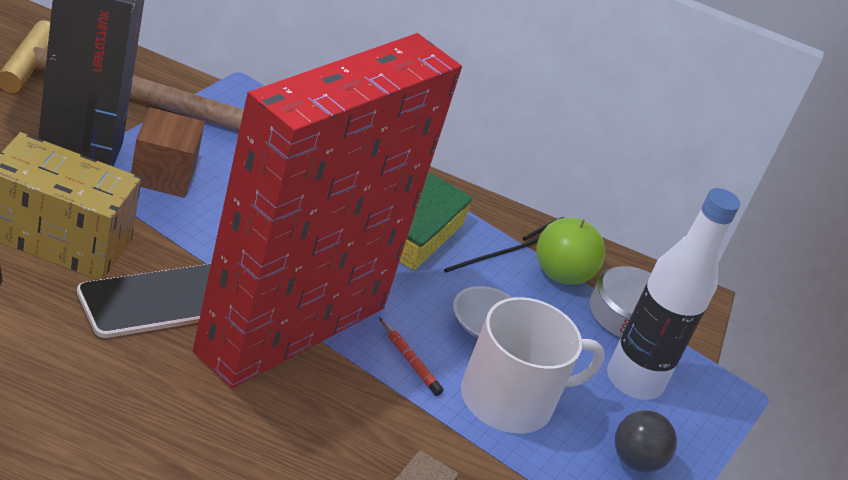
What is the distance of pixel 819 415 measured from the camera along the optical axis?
2481mm

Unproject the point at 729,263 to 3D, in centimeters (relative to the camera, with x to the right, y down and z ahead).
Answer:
(58.9, 4.5, 275.5)

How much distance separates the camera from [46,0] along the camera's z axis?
2.08 meters

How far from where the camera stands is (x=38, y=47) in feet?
5.04

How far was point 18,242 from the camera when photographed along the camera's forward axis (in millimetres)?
1325

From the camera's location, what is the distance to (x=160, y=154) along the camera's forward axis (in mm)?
1414

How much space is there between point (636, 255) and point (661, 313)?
0.25 meters

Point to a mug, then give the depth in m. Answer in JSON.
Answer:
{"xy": [516, 382], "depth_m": 1.271}

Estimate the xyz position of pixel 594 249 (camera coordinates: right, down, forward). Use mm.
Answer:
(174, 10, 1458)

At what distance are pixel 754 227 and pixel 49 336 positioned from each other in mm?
1897

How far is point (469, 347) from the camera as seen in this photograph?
138.4cm

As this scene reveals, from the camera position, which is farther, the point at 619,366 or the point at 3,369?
the point at 619,366

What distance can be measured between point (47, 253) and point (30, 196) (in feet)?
0.21

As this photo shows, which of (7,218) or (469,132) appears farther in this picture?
(469,132)

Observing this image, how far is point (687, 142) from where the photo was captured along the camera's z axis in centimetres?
187.6

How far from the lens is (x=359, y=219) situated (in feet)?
4.09

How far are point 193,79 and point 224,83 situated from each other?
0.114 feet

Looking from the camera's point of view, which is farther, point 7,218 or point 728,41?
point 728,41

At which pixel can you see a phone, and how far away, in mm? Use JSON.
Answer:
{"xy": [144, 300], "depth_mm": 1309}
